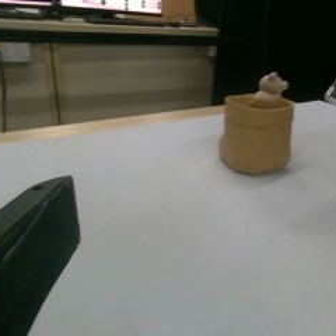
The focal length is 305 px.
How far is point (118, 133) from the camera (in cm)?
42.1
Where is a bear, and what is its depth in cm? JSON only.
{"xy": [271, 89], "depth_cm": 34.8}
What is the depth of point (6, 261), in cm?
5.8
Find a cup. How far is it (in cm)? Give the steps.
Position in the image: (257, 137)
Edges: (253, 175), (257, 107)
Size in pixels = sqrt((257 - 253)^2 + (175 - 107)^2) = 68 px
Real size ≈ 7.5 cm
Distance from the camera = focal length * real size / size in pixels = 305 * 7.5 / 68 = 33.6 cm
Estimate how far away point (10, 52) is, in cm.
120.7
